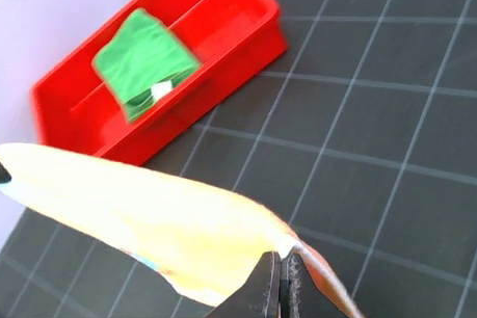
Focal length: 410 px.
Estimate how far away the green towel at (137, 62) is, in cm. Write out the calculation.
Real size ≈ 14.5 cm
Edges: (109, 86), (172, 34)
Apparent size = √((172 − 109)² + (86 − 34)²) = 82 px
Depth = focal length × real size / apparent size = 410 × 14.5 / 82 = 72.5 cm
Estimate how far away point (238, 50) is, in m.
0.568
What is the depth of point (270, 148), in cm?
56.5
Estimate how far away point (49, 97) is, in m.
0.766
